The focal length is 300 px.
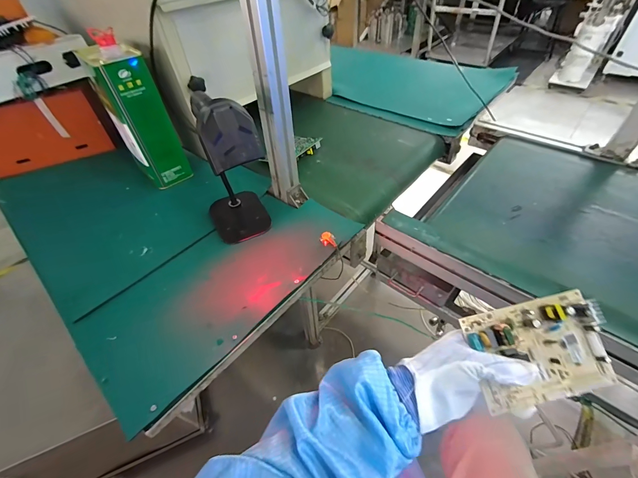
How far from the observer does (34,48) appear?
671 millimetres

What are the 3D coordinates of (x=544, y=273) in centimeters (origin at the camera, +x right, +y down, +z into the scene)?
(33.7, 5.1, 44.8)

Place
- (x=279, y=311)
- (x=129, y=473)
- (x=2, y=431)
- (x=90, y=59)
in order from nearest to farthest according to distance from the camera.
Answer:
(x=279, y=311) < (x=90, y=59) < (x=2, y=431) < (x=129, y=473)

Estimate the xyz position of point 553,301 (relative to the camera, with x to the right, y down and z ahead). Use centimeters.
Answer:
(26.3, 7.0, 33.6)

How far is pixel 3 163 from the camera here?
0.743 meters

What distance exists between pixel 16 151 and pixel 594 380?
118.6cm

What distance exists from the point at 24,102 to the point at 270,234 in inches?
26.61

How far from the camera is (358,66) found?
0.977m

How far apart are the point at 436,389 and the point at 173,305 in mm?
424

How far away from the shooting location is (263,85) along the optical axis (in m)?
0.476

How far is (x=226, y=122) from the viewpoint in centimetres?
37.7

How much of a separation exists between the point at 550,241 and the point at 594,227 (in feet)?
0.302

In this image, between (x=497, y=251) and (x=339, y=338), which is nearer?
(x=497, y=251)

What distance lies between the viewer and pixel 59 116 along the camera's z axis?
0.743 metres

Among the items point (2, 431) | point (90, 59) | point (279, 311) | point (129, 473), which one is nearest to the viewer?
point (279, 311)

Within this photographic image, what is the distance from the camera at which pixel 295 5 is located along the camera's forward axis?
0.749 m

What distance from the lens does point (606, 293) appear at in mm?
414

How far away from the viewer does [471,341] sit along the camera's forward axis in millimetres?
321

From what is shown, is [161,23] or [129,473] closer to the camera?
[161,23]

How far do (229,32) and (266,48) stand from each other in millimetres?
277

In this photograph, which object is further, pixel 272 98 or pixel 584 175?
pixel 584 175

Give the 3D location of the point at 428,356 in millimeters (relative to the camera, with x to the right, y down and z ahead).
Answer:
(113, 122, 312)

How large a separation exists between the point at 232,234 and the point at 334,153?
33.2 centimetres
